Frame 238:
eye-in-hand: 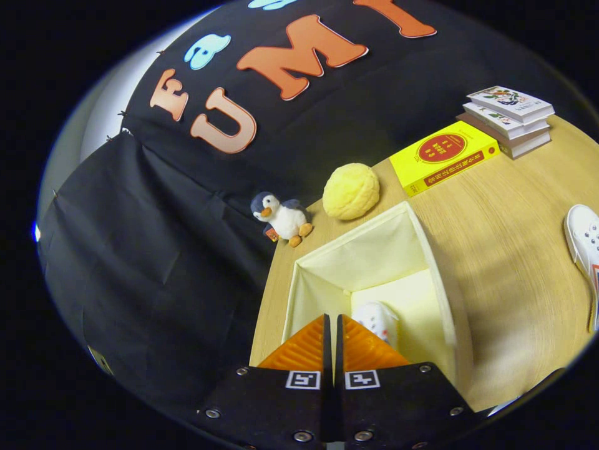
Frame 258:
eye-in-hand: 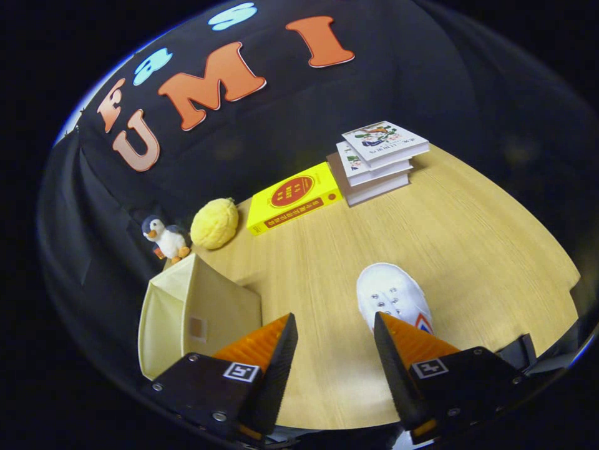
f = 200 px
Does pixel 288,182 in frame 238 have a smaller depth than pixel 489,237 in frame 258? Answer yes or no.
No
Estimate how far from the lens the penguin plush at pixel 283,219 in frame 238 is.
65.9 cm
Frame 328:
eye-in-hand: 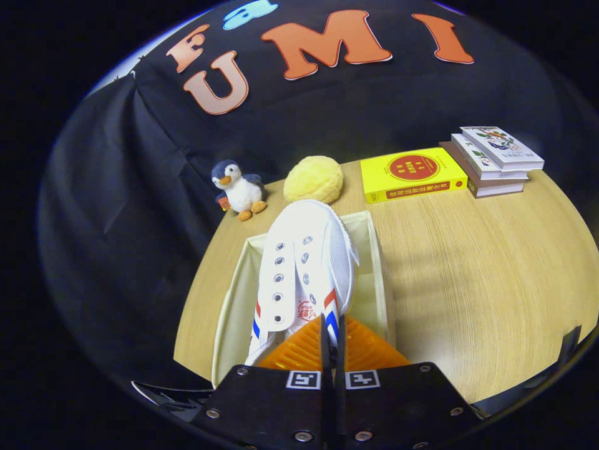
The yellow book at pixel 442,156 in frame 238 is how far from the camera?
37.2 cm
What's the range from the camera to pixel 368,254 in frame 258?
33.9 cm
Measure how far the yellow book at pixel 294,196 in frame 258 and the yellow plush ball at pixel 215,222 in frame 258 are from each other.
23.9 cm
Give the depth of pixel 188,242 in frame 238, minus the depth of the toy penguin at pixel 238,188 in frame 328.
27.0 cm
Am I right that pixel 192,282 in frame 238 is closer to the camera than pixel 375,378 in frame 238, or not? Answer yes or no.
No
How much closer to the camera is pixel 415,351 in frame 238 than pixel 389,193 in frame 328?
24.1 cm
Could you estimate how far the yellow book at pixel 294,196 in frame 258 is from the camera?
52.2 cm
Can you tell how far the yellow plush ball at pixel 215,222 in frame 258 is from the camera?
54.7 cm
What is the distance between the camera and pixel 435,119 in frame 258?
55.3 cm
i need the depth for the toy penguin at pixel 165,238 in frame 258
64.2 cm
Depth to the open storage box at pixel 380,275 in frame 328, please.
17.2 cm
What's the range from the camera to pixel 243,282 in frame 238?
100.2 cm
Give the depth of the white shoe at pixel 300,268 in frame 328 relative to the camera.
15.7 cm
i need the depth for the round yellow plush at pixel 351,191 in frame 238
47.0 cm
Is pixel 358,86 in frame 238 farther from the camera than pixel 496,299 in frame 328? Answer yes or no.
Yes
